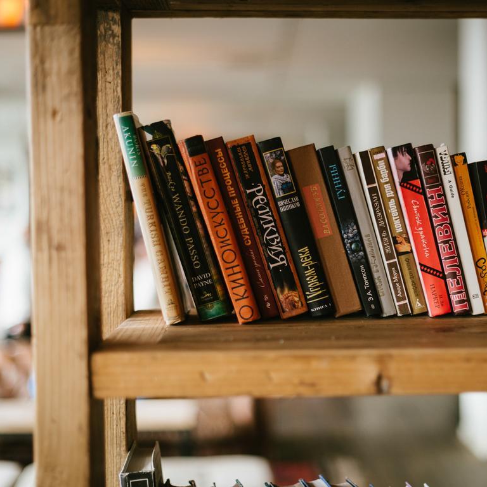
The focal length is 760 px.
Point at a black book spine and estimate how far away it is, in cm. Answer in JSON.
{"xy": [186, 222], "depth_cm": 85.7}
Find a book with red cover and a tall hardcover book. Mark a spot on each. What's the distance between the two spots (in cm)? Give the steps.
Book with red cover: pixel (219, 228), depth ≈ 85.9 cm
Tall hardcover book: pixel (148, 217), depth ≈ 84.8 cm
Offset in the image plane ≈ 7.9 cm
Depth offset = 85.9 - 84.8 = 1.1 cm
Straight-line distance = √(offset in the image plane² + depth offset²) = √(7.9² + 1.1²) = 8.0 cm
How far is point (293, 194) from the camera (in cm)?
87.8
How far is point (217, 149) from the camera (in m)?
0.865
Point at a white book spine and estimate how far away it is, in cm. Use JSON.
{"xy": [460, 228], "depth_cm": 89.3}
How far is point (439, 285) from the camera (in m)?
0.890
